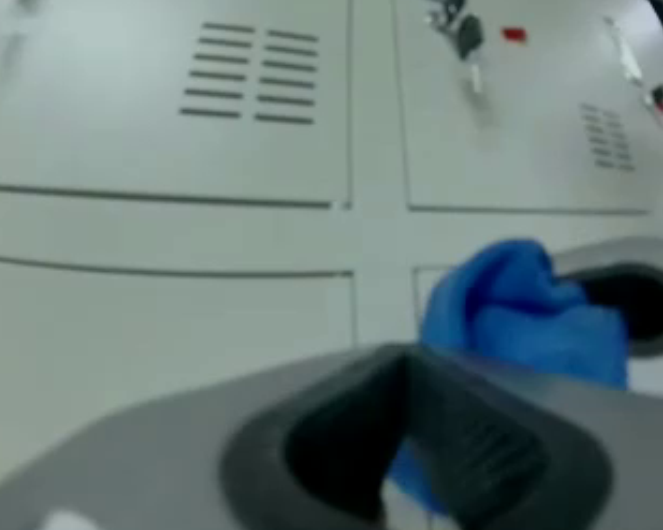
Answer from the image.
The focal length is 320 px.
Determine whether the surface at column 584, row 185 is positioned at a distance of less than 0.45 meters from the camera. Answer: Yes
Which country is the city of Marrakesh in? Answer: Morocco
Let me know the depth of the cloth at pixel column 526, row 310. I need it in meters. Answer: 0.11 meters
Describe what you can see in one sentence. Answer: My grey and black gripper is in front of pale metal locker doors with vent slots, and there is a bright blue cloth beside it.
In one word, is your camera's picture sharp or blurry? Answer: Blurry
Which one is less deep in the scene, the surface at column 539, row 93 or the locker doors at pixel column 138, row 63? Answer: The locker doors at pixel column 138, row 63
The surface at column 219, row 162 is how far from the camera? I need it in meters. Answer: 0.15 meters
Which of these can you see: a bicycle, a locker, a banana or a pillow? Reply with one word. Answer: Locker
